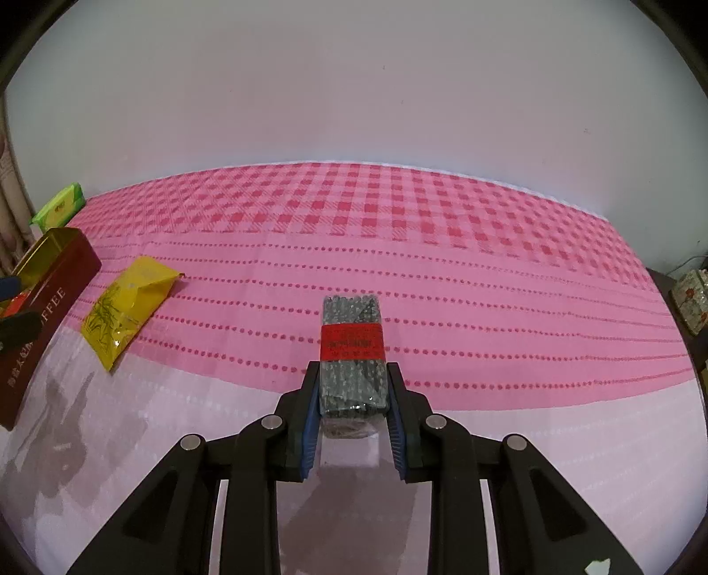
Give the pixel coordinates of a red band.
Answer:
[351,349]

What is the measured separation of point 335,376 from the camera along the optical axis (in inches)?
3.87

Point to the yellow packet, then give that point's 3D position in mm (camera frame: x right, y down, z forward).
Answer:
(126, 304), at (-161, 3, 146)

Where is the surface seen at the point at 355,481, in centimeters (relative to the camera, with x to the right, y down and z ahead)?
(0.1, 8.2, 10.4)

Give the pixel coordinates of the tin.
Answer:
[48, 309]

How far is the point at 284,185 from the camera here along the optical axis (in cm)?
28.5

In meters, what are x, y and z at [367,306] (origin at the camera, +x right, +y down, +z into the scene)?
(0.006, 0.003, 0.118)

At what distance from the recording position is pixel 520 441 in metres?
0.063

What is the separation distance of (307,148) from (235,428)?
33.3 cm

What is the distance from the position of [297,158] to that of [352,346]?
0.316 meters

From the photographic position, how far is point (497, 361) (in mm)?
143

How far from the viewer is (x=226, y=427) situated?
0.118 meters

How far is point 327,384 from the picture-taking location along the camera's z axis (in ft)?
0.315

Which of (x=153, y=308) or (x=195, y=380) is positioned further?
(x=153, y=308)

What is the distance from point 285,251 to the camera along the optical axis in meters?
0.205

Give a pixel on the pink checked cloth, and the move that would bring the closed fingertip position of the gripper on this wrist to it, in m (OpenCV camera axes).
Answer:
(398, 230), offset (0.038, -0.095, 0.094)

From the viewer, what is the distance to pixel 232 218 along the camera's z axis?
24.1 cm

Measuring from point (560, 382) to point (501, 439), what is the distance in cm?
6.1

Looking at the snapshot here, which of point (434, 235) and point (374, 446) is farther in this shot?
point (434, 235)

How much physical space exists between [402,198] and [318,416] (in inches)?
9.22

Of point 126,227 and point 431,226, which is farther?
point 126,227
